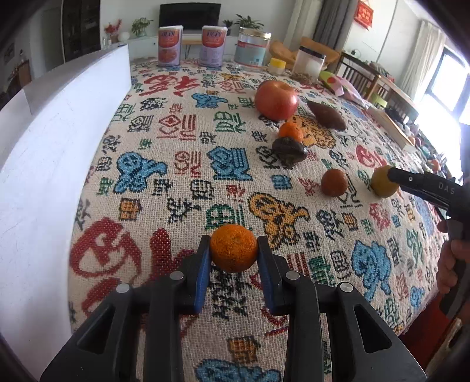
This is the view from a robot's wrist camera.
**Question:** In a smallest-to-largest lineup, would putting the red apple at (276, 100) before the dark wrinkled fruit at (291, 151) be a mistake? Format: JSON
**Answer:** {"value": "yes"}

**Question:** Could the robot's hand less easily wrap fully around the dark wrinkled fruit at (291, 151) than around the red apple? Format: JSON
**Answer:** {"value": "no"}

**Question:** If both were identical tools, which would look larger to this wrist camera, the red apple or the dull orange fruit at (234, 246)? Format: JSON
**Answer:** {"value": "the dull orange fruit"}

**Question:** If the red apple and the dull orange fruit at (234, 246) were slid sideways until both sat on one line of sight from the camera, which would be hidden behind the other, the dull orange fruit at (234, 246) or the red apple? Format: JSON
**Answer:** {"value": "the red apple"}

